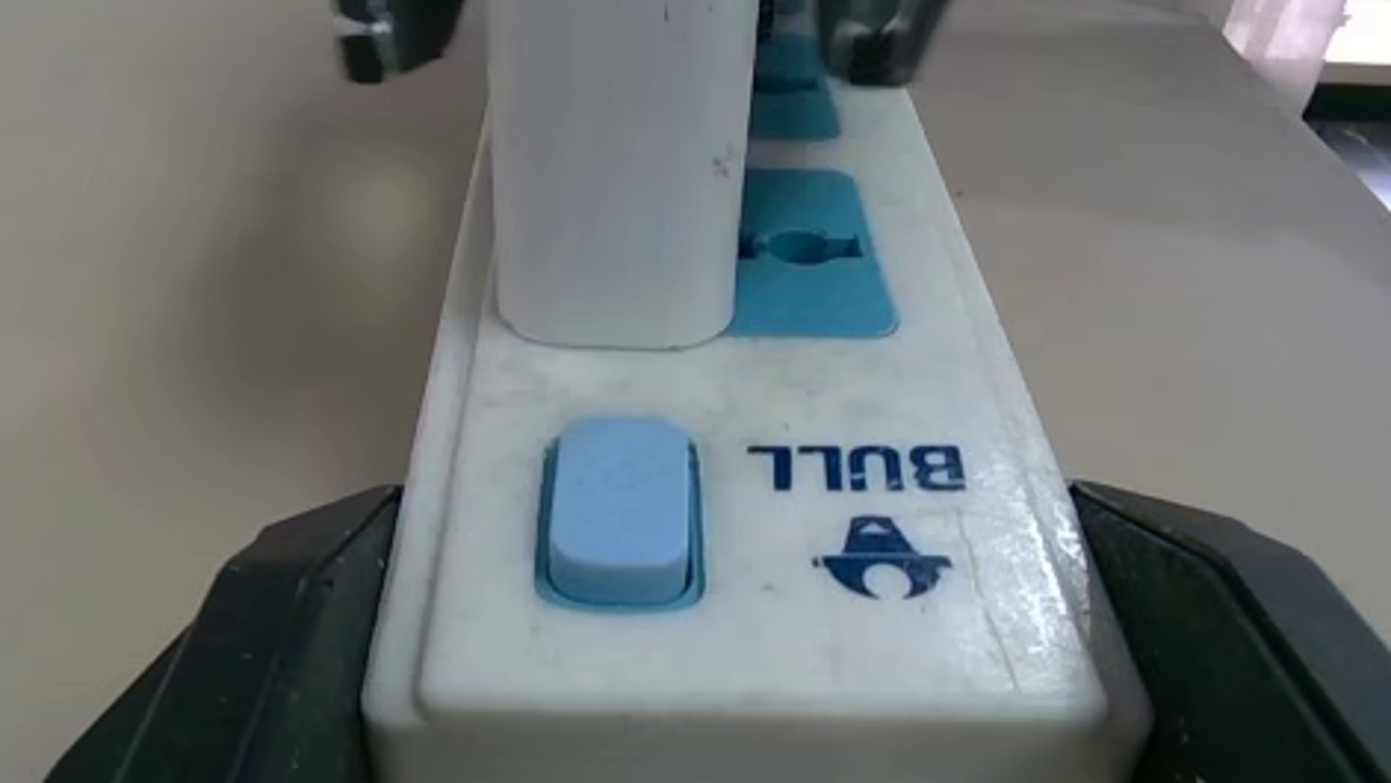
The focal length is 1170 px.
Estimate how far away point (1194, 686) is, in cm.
7.7
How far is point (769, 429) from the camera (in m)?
0.10
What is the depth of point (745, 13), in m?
0.09
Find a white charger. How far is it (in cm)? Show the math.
Pixel: (627, 54)
Opposite edges: (485, 39), (754, 39)
Apparent size = 754 - 485 = 269 px
True size ~ 2.2 cm
Distance from the camera = focal length * true size / apparent size = 1170 * 2.2 / 269 = 9.6 cm
